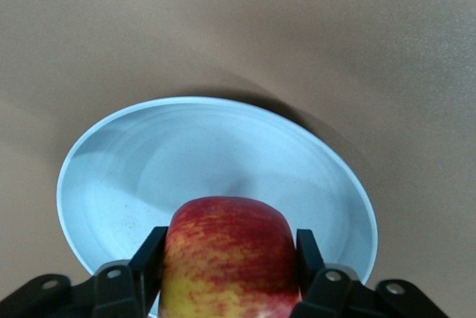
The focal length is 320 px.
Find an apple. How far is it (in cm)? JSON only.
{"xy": [230, 277], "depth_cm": 11.8}
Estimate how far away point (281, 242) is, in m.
0.135
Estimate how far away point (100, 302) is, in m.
0.092
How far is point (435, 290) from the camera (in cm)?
23.7
